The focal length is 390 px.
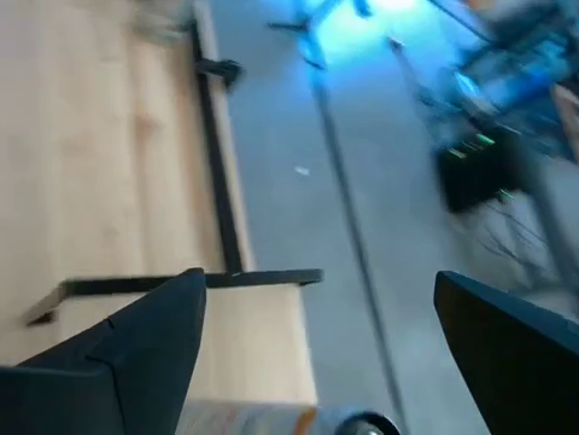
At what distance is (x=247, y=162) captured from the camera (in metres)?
1.73

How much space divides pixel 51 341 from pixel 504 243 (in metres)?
3.33

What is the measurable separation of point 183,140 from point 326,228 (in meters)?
1.43

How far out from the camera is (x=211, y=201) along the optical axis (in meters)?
0.51

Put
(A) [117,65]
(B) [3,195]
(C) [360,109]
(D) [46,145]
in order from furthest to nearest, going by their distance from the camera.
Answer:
1. (C) [360,109]
2. (A) [117,65]
3. (D) [46,145]
4. (B) [3,195]

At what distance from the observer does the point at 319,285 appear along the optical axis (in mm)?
1751

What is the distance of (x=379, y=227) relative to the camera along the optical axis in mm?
2176

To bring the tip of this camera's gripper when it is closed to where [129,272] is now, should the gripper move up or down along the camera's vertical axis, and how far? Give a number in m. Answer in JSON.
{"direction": "down", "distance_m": 0.040}

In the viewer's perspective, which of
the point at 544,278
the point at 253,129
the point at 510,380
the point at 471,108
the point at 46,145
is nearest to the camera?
the point at 510,380

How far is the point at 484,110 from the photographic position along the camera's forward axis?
327.4 centimetres

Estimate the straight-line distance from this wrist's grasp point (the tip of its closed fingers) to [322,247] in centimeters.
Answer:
174.2

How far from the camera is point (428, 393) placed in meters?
2.00

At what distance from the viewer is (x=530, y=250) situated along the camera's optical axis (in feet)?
9.29

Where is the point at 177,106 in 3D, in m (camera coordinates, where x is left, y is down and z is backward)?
(0.149, -0.148, -0.524)

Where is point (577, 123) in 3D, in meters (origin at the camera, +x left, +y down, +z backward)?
(-1.810, -0.588, -2.414)

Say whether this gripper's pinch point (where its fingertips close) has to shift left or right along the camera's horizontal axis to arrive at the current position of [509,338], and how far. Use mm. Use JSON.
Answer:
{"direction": "right", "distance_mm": 32}

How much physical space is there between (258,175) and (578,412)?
1697 millimetres

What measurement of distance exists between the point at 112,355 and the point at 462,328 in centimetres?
7.6

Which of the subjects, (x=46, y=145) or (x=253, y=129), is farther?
(x=253, y=129)

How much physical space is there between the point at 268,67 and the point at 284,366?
1.93 meters

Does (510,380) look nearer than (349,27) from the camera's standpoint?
Yes

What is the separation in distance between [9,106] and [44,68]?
6.4 cm

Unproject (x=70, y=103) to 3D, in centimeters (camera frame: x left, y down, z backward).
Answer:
(24.3, -12.7, -43.3)

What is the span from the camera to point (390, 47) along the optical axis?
3.03m

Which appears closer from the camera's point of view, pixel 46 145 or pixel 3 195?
pixel 3 195

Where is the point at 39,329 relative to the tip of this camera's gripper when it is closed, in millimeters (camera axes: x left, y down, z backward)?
(237, 82, -242)

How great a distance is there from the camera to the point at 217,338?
297mm
